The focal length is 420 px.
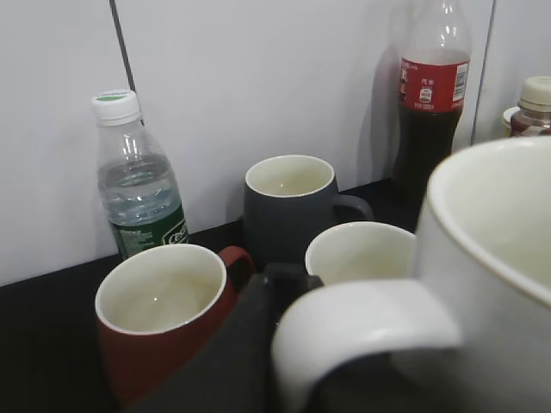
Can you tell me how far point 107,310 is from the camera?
0.244 meters

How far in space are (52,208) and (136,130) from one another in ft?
0.433

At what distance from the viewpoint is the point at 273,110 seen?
415mm

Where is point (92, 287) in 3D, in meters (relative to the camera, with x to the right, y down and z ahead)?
(-0.160, 0.083, 0.372)

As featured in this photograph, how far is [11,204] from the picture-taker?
0.361m

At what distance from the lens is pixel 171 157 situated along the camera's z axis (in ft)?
1.295

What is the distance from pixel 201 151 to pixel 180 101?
5.2 centimetres

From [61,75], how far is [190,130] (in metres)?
0.111

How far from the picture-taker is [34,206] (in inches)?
14.50

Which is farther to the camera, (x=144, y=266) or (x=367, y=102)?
(x=367, y=102)

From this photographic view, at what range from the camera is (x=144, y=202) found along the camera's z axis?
314mm

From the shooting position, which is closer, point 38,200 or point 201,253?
point 201,253

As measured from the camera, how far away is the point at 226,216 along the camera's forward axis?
1.460 feet

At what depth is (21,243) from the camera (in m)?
0.376

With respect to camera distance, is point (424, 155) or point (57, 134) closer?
point (57, 134)

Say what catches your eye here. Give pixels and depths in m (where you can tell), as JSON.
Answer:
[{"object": "handle", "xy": [361, 328]}, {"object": "red mug", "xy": [163, 319], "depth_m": 0.275}]

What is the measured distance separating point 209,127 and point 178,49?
0.074m

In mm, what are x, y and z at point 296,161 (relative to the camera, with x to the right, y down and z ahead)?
(19, -29, 393)
